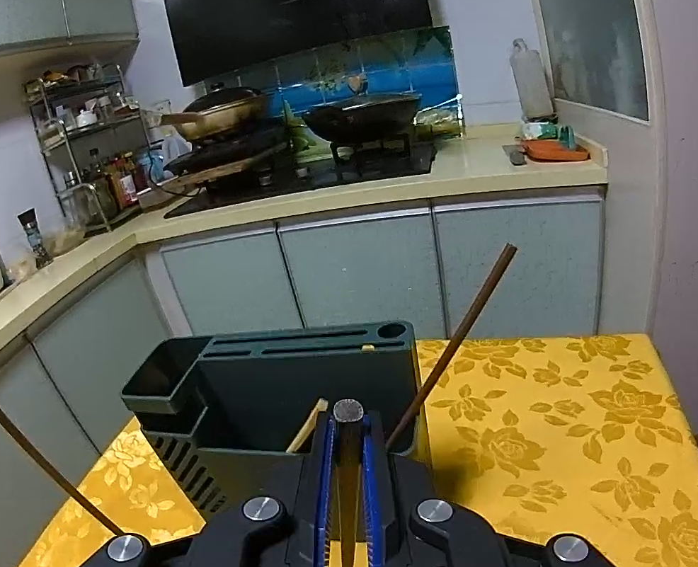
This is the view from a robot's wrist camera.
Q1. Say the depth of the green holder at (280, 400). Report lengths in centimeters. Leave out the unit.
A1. 30.2

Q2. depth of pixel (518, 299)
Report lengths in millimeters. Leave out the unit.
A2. 960

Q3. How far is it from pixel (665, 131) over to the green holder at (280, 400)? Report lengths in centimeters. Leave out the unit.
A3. 63.6

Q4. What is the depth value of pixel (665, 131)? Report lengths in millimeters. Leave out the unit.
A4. 492

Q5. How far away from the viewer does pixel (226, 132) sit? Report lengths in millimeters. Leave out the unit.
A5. 1161

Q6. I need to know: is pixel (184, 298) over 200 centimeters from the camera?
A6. no

